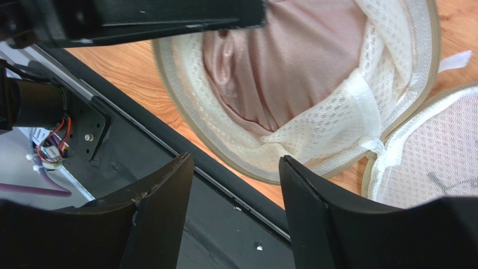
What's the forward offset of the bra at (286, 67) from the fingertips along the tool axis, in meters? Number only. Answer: 0.025
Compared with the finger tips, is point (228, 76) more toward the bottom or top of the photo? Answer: top
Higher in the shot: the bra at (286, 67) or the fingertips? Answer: the bra at (286, 67)
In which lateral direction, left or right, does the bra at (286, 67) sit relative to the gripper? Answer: right
